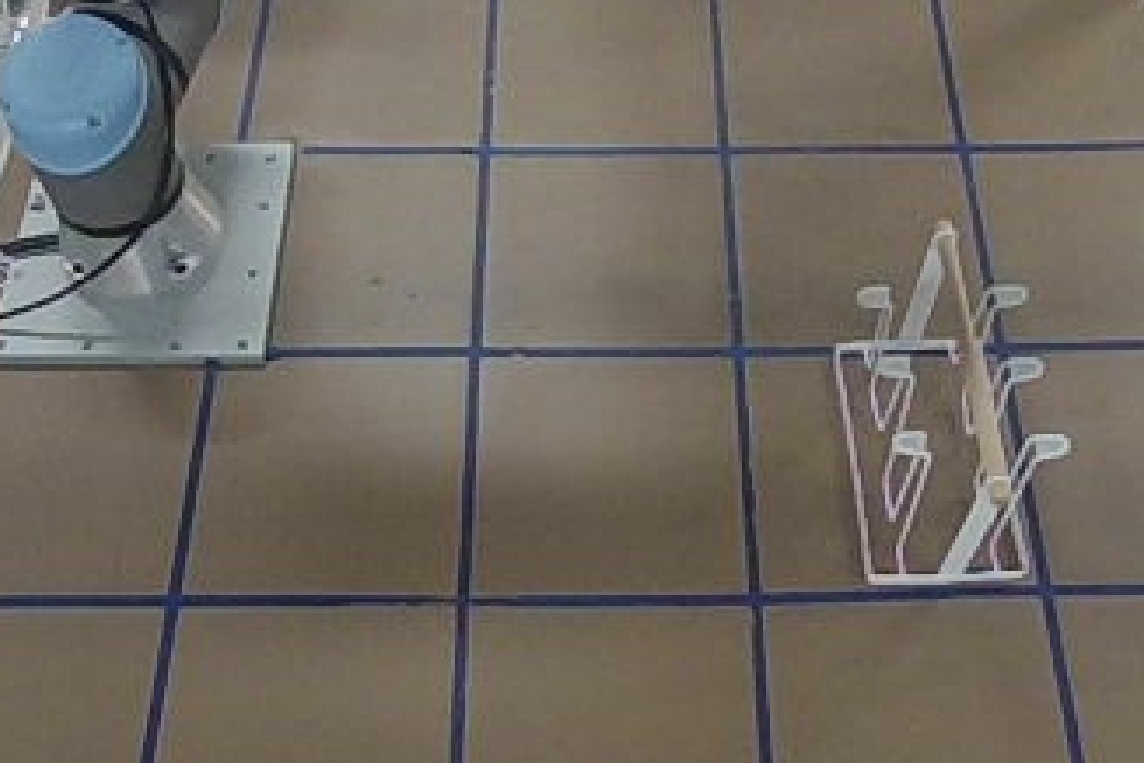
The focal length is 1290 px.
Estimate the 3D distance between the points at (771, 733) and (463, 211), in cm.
57.9
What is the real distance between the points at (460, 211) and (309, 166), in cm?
16.2
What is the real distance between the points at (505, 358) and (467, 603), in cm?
23.9
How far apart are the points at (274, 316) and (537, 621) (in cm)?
38.3
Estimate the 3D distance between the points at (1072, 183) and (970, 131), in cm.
11.4
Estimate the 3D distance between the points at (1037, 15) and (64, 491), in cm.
109.0
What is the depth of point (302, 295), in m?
1.214
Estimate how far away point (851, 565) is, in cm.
107.3
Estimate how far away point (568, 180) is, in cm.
127.8
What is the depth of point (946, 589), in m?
1.059
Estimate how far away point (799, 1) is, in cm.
140.0
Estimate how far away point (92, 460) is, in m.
1.126
